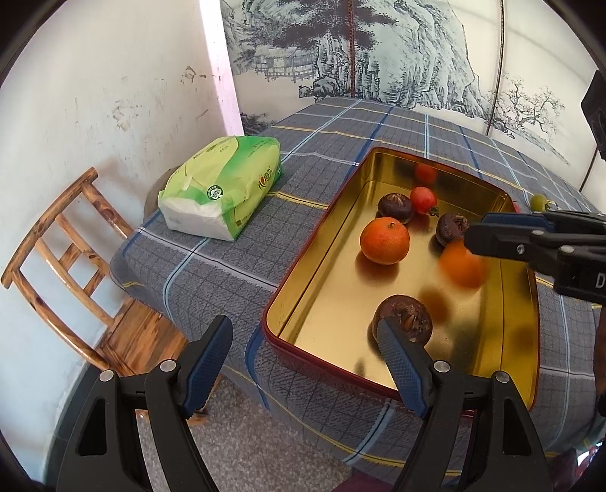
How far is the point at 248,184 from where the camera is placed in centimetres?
21.4

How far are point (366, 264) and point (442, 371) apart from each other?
0.135 metres

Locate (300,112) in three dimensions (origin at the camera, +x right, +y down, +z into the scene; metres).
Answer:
(-0.007, -0.353, 0.493)

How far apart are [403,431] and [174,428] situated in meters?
0.148

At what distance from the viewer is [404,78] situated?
533 millimetres

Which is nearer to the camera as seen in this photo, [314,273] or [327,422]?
[327,422]

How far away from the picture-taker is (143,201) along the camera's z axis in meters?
0.693

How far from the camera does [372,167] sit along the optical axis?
25.0 centimetres

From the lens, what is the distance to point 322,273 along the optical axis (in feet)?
0.624

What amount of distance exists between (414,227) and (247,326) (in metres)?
0.184

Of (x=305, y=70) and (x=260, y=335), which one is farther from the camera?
(x=305, y=70)

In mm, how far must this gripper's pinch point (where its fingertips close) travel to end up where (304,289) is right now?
46

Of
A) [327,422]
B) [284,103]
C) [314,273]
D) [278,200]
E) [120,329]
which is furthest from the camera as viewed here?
[284,103]

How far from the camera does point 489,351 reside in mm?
131

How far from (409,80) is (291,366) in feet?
2.697

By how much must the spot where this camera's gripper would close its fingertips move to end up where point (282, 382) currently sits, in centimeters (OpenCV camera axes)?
(-1.5, 5.3, 1.4)

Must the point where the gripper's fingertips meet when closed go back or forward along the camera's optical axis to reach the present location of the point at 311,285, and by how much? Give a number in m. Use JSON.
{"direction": "forward", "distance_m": 0.052}

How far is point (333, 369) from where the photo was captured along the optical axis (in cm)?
9.7

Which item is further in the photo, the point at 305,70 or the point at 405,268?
the point at 305,70

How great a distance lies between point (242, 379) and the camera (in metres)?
0.183

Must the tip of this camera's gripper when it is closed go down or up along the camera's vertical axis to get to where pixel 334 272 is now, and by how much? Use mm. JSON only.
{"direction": "up", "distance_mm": 22}

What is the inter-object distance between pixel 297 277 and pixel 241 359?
77 mm

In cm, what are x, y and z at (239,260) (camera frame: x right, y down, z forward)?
(-5.8, 0.3, 20.5)

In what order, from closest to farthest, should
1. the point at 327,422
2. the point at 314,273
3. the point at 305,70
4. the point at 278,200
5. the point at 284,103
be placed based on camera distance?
the point at 327,422, the point at 314,273, the point at 278,200, the point at 305,70, the point at 284,103

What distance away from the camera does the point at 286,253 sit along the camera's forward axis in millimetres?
207

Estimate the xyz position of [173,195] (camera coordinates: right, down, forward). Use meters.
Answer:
(-0.127, -0.060, 0.196)

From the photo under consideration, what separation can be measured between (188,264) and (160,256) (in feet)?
0.137
